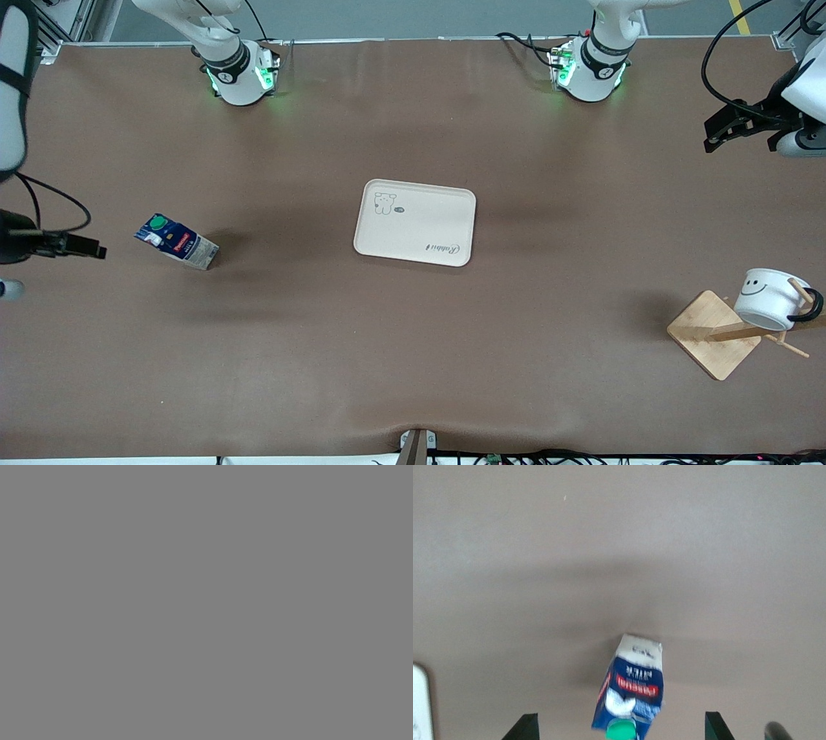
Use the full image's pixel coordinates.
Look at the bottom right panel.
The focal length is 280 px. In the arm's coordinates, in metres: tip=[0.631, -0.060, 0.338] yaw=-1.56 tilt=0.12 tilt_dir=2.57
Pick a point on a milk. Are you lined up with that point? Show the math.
Milk: pixel (631, 690)
Going straight down, the gripper lands at: (645, 606)
Gap right in the image ~ -0.013 m
Gap up in the image ~ -0.074 m
Image right, in the arm's axes = (cos(yaw), sin(yaw)) = (cos(-1.56), sin(-1.56)) = (0.011, -1.000)
Image up, in the arm's axes = (-sin(yaw), cos(yaw)) = (1.000, 0.011)
Move = gap right * image right + gap up * image up = -0.013 * (0.011, -1.000) + (-0.074) * (1.000, 0.011) = (-0.074, 0.012) m
New position = tip + move = (0.631, -0.060) + (-0.074, 0.012) = (0.557, -0.048) m
Distance to move = sqrt((-0.074)**2 + 0.012**2) = 0.075 m
Lined up (within 0.02 m)? 0.075 >= 0.02, so no
